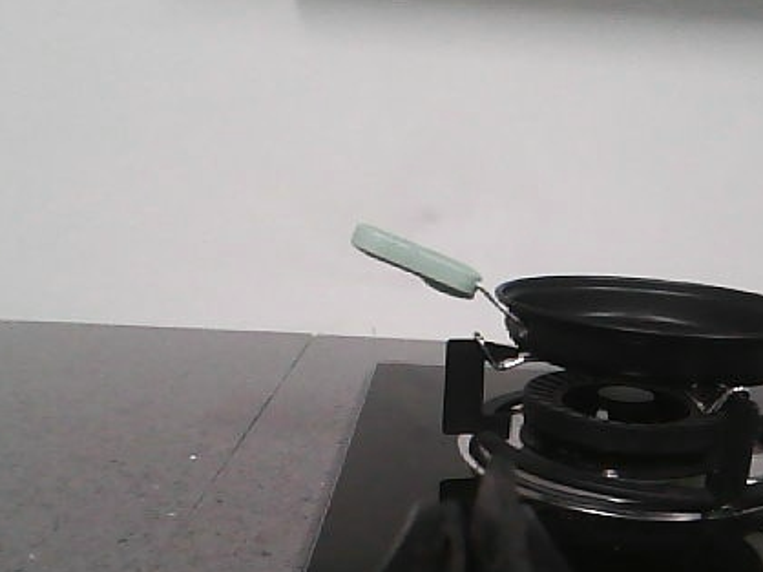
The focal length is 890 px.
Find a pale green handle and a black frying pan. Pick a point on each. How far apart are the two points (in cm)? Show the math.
Pale green handle: pixel (440, 271), depth ≈ 40.5 cm
Black frying pan: pixel (628, 335), depth ≈ 39.2 cm
Offset in the image plane ≈ 8.8 cm
Depth offset = 40.5 - 39.2 = 1.3 cm
Straight-line distance = √(offset in the image plane² + depth offset²) = √(8.8² + 1.3²) = 8.9 cm
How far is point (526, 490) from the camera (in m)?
0.431
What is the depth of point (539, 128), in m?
0.705
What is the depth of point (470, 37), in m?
0.684
